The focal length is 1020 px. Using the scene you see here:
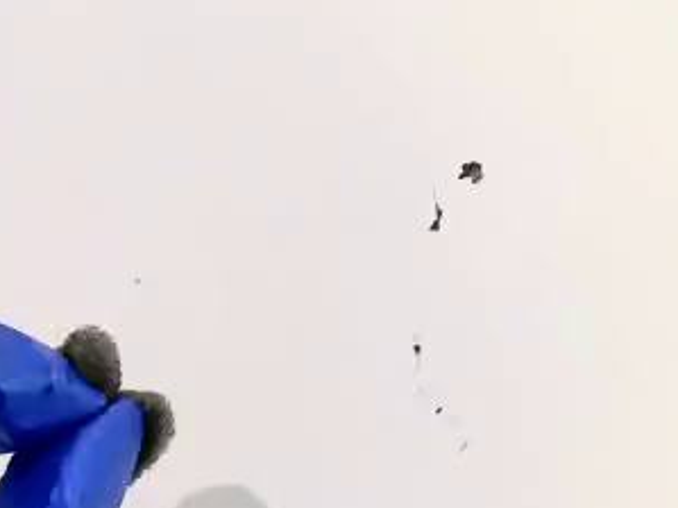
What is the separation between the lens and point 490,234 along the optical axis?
0.503 ft

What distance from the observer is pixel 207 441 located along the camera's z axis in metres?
0.17

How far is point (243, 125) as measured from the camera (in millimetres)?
190

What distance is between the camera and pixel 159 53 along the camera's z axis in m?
0.21

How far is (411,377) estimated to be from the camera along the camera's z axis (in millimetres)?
151

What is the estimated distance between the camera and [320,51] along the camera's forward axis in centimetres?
18.7

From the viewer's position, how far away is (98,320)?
7.47 inches

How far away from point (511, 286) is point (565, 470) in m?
0.03

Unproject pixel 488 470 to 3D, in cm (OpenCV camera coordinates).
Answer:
(2.0, 2.9, 13.9)

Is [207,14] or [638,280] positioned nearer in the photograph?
[638,280]

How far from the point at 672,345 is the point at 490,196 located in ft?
0.12

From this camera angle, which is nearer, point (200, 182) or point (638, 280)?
point (638, 280)

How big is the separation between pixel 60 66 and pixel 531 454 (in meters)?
0.14

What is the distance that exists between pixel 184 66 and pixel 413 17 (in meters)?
0.05

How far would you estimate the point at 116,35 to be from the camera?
0.22 m

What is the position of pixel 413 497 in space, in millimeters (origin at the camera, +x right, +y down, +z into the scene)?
(10, 34, 143)

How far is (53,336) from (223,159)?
48 millimetres

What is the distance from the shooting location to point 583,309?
0.14 meters

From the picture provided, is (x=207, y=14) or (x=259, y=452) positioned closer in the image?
(x=259, y=452)

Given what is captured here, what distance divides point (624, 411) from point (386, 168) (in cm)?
5.6

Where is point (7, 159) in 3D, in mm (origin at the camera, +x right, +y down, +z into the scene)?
(-74, -21, 225)
